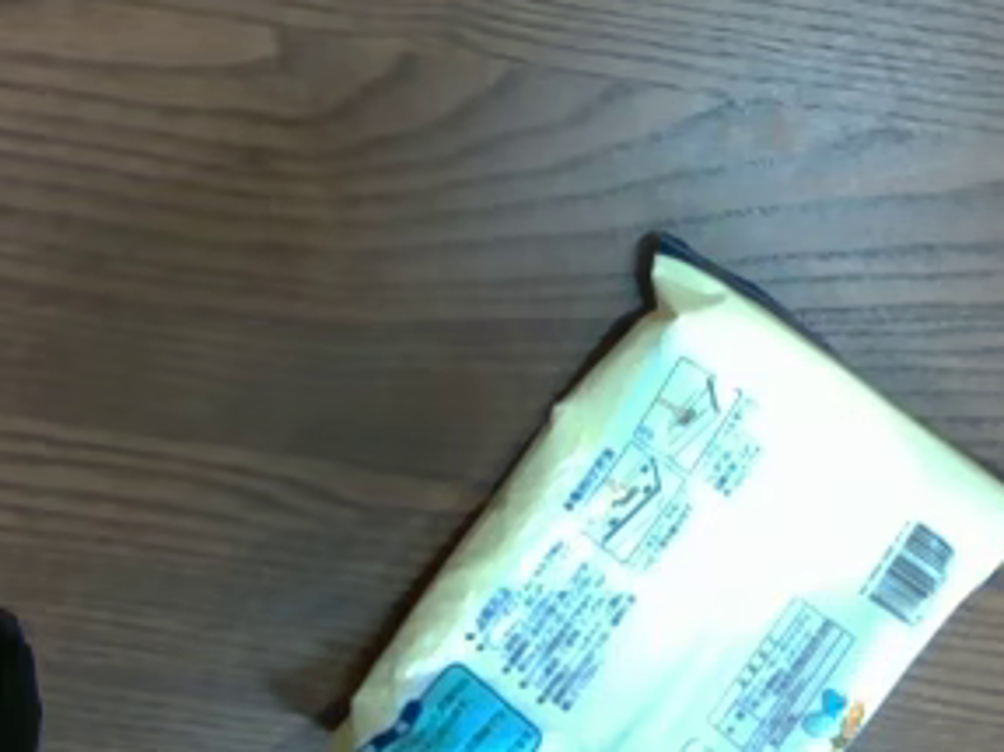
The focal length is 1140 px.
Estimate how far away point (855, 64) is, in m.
0.34
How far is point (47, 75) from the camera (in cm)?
32.7
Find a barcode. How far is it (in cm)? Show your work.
Pixel: (911, 578)
Edges: (889, 613), (937, 535)
Span in the image = √((937 - 889)² + (613 - 535)²) = 92 px
True span ≈ 2.5 cm
Distance = focal length · true span / span in the image = 1140 · 2.5 / 92 = 31.0 cm
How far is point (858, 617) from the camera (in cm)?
30.8
